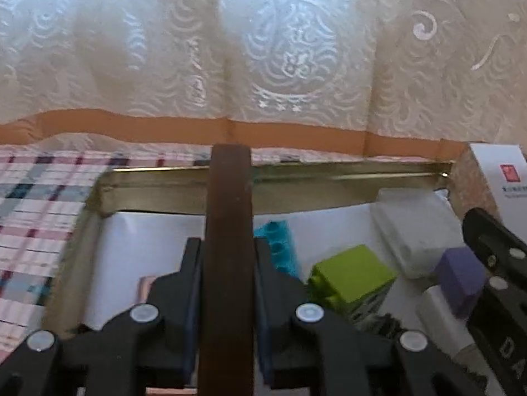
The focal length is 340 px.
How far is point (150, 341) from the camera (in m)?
0.073
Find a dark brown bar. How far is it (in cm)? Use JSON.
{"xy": [225, 389], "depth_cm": 8.2}
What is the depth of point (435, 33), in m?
0.282
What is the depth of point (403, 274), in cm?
20.0
